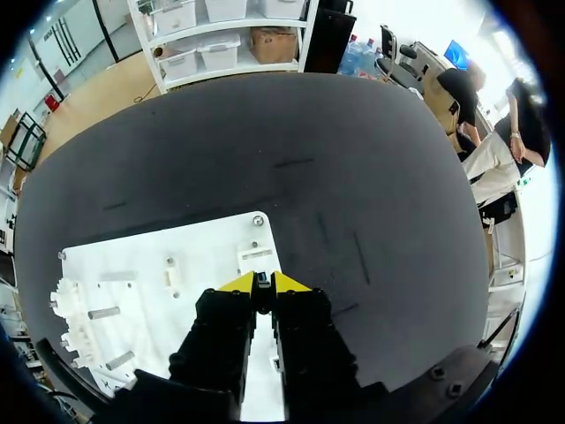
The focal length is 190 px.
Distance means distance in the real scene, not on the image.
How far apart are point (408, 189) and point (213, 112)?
0.897ft

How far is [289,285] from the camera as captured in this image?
9.0 cm

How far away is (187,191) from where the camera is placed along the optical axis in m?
0.174

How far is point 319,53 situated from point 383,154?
1.385 meters

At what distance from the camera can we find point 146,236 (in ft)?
0.488

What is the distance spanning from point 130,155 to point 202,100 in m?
0.124

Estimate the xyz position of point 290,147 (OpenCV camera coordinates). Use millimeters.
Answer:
(20, -66, 200)

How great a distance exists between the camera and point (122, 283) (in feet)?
0.411

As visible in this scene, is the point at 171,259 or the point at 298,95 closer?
the point at 171,259

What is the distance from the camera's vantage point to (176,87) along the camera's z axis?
40.34 inches

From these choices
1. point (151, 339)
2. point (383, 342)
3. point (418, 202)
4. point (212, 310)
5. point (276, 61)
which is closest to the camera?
point (212, 310)

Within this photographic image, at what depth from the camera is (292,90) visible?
23.5cm

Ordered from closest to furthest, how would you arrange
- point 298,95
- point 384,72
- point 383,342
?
1. point 383,342
2. point 298,95
3. point 384,72

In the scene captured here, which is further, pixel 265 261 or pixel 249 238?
pixel 249 238

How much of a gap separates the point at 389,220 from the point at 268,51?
1.353m

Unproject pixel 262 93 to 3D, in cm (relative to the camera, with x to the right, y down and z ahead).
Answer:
(-1.4, -15.9, 22.8)

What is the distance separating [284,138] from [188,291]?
186 mm

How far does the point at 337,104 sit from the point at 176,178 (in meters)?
0.239

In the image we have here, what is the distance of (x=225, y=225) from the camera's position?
0.159 metres

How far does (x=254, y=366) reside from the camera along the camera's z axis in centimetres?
12.0

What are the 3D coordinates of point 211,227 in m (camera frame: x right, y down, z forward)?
(-0.053, 0.018, 0.158)

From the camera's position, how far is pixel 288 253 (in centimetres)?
16.4

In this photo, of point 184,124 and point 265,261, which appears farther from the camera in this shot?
point 184,124
